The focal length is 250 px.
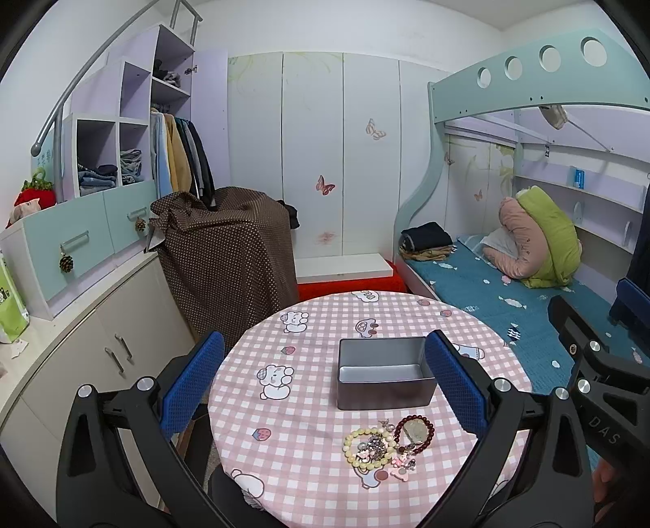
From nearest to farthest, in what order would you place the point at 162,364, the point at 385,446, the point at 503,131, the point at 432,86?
1. the point at 385,446
2. the point at 162,364
3. the point at 432,86
4. the point at 503,131

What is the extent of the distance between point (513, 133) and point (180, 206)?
2.43 metres

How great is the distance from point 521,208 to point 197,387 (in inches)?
68.80

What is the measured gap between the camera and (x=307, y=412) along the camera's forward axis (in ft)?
1.05

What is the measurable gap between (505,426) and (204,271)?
1.04 m

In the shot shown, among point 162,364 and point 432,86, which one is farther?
point 432,86

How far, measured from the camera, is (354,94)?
1.37 meters

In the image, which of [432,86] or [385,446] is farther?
[432,86]

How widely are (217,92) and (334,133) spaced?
2.718 feet

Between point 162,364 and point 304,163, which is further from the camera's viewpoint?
point 304,163

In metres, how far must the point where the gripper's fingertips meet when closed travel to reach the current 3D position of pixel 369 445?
0.26

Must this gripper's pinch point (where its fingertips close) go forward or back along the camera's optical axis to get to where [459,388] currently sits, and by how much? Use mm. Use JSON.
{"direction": "back", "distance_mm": 58}

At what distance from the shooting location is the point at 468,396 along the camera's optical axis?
0.07 meters

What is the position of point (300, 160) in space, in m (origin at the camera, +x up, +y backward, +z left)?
(0.648, -1.515, 0.158)

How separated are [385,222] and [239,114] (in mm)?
1251

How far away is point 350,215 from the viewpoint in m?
1.68

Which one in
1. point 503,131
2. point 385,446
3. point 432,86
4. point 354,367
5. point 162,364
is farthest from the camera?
point 503,131

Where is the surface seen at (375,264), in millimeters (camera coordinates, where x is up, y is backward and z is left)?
(-19, -1609, -327)

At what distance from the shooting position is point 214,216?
0.95 metres

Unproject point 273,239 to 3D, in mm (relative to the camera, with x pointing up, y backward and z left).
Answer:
(91, -1041, 219)

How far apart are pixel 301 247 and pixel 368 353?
1.38m

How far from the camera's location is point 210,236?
2.915ft

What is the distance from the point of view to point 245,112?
1.35 meters

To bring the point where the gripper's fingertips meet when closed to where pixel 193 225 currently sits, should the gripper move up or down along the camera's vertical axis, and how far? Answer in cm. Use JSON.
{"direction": "up", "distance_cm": 17.5}

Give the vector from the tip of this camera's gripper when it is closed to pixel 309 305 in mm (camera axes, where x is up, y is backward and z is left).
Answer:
(-74, -473, 38)

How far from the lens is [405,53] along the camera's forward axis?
4.106 feet

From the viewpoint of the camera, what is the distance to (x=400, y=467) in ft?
0.73
